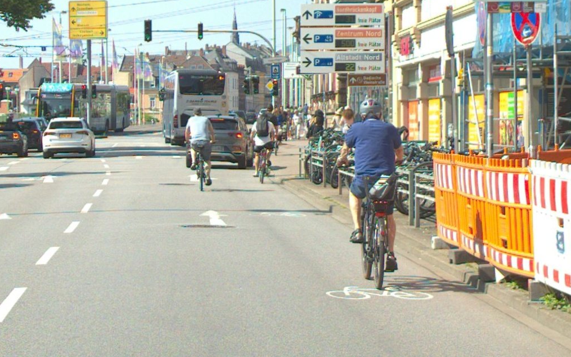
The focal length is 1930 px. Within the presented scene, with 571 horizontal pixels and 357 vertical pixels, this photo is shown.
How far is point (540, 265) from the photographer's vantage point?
53.6 feet

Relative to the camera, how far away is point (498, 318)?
15.7 m

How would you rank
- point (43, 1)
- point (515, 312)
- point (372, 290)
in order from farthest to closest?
point (43, 1) > point (372, 290) > point (515, 312)

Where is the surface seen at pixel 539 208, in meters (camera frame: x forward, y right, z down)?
(16.24, 2.12, 0.24)

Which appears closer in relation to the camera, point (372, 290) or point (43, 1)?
point (372, 290)

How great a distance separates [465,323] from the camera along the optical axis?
1537 centimetres

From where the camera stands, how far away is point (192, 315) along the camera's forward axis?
15.5 metres

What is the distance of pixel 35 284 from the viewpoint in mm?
18299

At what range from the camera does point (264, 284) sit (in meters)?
18.5

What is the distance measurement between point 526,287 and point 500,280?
73 centimetres

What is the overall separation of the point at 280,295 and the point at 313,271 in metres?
2.77

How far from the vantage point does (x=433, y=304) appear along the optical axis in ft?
55.6

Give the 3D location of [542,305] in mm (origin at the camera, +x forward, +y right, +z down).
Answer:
(15949, 2105, 1030)

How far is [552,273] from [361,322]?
169 centimetres

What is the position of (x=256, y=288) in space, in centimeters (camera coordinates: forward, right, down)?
(1806, -27, 102)

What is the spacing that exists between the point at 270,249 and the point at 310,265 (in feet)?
9.49

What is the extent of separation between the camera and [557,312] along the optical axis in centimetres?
1543

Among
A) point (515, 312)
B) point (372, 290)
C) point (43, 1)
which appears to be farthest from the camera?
point (43, 1)

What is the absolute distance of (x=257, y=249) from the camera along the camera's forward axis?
2365 cm

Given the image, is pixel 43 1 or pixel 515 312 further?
pixel 43 1

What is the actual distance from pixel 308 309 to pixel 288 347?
2720mm

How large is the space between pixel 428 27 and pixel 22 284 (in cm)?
4256
